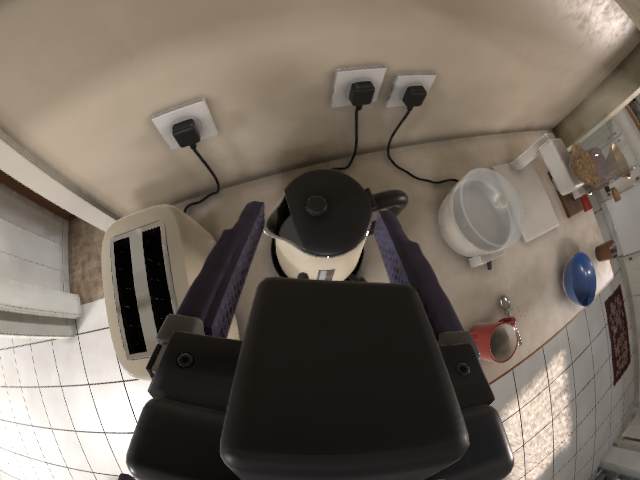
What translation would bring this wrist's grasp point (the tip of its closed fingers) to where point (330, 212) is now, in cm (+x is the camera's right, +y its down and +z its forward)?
(1.2, -1.9, 15.9)

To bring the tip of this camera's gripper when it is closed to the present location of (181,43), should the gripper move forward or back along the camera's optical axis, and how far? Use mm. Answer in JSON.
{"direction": "forward", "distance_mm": 63}

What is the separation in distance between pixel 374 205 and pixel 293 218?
0.103 metres

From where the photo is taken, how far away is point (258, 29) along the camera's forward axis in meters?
0.253

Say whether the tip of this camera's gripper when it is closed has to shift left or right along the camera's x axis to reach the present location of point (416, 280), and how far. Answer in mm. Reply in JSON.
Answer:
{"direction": "right", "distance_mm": 39}

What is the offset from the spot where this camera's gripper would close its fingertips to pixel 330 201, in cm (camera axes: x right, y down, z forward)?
(1.2, -3.3, 16.3)

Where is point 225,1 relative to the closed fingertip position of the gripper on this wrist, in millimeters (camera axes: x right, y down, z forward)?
(-102, -242, 33)

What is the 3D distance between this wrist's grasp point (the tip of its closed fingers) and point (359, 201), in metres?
0.179

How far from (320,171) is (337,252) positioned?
4.29 inches

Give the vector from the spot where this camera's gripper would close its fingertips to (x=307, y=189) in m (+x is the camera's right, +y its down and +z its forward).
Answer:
(-0.016, -0.049, 0.167)

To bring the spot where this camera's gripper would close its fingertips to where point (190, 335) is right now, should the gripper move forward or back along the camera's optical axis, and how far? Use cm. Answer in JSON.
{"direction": "back", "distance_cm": 10.8}

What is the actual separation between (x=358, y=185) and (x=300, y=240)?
0.104m

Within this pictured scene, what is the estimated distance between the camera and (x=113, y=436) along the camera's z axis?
1046 millimetres

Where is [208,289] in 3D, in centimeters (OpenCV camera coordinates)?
(-3.9, 1.7, 9.0)

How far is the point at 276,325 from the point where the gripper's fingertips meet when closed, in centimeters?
13.1

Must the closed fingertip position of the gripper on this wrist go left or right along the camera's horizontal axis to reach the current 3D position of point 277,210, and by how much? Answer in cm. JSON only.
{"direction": "left", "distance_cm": 5.5}

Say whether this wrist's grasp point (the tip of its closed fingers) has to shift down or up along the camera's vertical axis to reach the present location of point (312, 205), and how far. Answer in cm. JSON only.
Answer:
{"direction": "up", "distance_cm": 2.5}

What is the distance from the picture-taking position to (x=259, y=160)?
0.529 metres

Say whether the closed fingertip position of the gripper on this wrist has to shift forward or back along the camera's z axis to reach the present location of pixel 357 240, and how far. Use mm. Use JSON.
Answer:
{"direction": "forward", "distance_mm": 157}

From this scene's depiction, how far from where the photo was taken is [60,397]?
105.3cm
